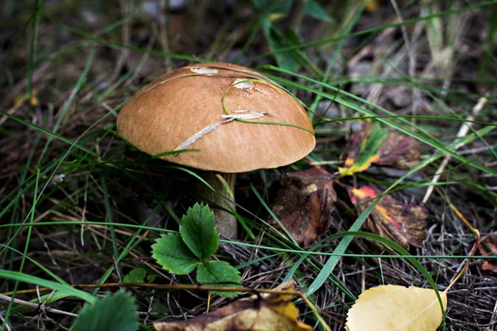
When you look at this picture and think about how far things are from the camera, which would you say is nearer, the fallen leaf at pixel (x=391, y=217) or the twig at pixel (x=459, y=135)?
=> Of the fallen leaf at pixel (x=391, y=217) and the twig at pixel (x=459, y=135), the shallower in depth is the fallen leaf.
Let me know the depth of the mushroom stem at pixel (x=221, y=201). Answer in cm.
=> In this image, the depth of the mushroom stem at pixel (x=221, y=201) is roughly 21.0 cm.
